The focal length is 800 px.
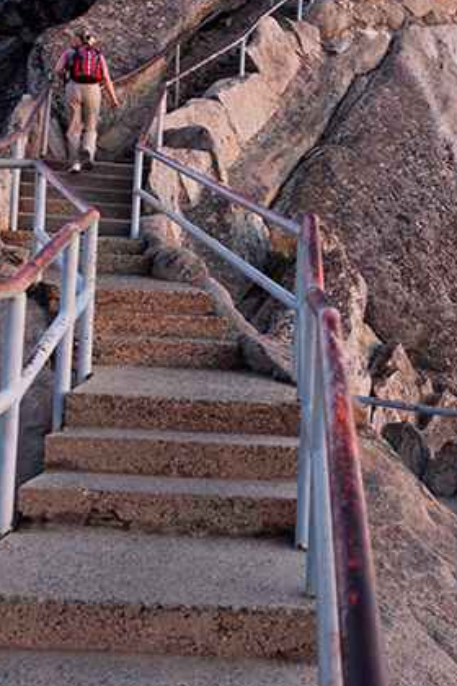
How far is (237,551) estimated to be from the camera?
125 inches

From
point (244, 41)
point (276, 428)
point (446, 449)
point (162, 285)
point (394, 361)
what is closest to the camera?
point (276, 428)

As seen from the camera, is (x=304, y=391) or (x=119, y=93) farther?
(x=119, y=93)

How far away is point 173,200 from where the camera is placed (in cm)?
895

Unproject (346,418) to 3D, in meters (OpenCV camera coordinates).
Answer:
(0.26, 0.16, 1.72)

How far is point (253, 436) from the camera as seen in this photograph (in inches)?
150

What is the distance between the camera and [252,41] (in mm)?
11919

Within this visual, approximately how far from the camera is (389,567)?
12.5 feet

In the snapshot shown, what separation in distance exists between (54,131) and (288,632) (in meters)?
8.75

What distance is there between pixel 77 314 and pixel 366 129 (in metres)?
9.05

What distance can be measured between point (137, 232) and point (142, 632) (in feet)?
16.7

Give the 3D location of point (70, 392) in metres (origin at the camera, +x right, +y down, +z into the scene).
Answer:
(-0.74, 0.23, 3.91)

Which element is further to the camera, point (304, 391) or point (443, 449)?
point (443, 449)

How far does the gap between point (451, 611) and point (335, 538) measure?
2618 millimetres

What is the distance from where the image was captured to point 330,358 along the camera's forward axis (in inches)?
81.6

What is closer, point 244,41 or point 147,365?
point 147,365

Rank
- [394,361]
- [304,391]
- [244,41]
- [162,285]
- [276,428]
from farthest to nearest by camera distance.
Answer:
[244,41]
[394,361]
[162,285]
[276,428]
[304,391]

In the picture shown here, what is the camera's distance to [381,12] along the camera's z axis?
45.6ft

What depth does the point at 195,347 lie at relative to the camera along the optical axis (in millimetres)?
4741

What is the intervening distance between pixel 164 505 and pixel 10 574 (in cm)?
69

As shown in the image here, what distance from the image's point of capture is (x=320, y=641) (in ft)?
4.99

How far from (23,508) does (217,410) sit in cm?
99

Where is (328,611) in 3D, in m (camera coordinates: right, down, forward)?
(0.20, 0.53, 1.60)
